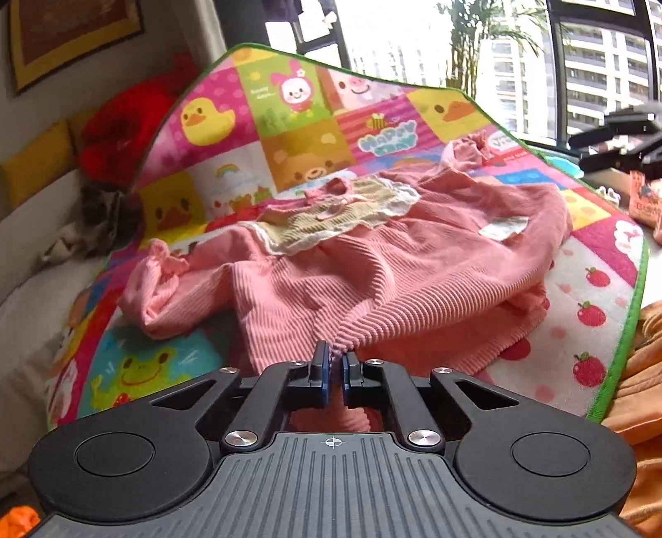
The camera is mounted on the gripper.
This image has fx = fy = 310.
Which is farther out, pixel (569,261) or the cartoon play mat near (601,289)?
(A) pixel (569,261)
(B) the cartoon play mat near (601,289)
(A) pixel (569,261)

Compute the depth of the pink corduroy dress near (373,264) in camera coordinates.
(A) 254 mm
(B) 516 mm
(A) 254 mm

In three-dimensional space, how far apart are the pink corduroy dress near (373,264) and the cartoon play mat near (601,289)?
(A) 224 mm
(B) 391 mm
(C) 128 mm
(A) 224 mm

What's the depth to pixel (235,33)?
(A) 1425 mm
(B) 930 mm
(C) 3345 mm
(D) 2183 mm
(B) 930 mm

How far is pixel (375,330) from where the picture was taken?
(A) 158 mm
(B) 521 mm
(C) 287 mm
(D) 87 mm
(A) 158 mm

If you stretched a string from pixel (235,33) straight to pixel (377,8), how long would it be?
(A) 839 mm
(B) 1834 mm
(B) 1834 mm

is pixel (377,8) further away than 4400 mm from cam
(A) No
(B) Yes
(A) No

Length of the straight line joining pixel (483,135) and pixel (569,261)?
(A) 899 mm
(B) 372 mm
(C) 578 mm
(B) 372 mm

